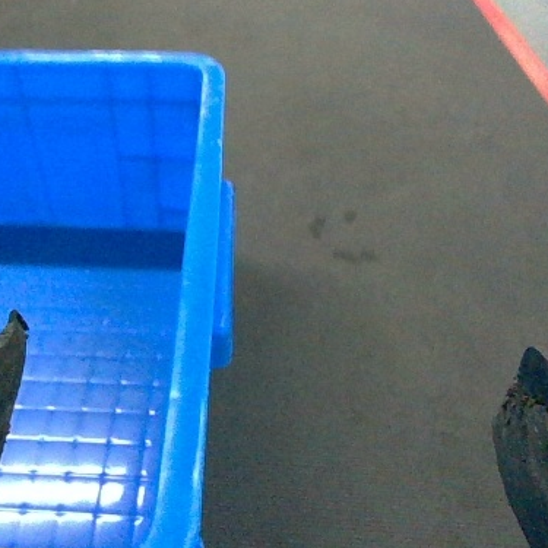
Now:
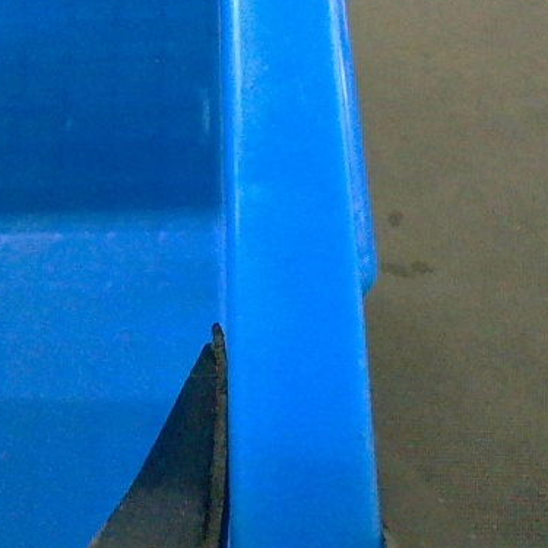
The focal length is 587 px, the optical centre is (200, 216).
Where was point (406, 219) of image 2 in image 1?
[358, 216]
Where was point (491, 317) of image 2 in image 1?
[421, 295]
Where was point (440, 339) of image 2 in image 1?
[374, 310]
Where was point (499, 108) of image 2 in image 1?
[452, 134]
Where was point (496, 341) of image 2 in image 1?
[422, 313]
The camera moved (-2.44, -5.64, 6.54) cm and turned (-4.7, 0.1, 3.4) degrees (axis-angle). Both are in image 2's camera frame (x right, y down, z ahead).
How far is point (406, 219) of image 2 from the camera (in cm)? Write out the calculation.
Same point in image 1: (358, 216)
Lens distortion: small
Without the rotation = (358, 216) rotated by (4.7, -0.1, -3.4) degrees = (356, 158)
Shift in y = 158 - 219 = -61 px
Pixels from centre = 158 - 216 = -58 px
Depth = (focal length * move down - pixels from centre * move ahead) / shift = (587 * (-5.64) - (-58) * 6.54) / (-61) = (-3310.68 - (-379.32)) / (-61) = -2931.36 / (-61) = 48.1 cm
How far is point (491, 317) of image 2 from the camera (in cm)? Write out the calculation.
Same point in image 1: (421, 295)
Lens distortion: small
Without the rotation = (421, 295) rotated by (4.7, -0.1, -3.4) degrees = (421, 233)
Shift in y = 233 - 317 = -84 px
Pixels from centre = 233 - 216 = 17 px
Depth = (focal length * move down - pixels from centre * move ahead) / shift = (587 * (-5.64) - 17 * 6.54) / (-84) = (-3310.68 - 111.18) / (-84) = -3421.86 / (-84) = 40.7 cm
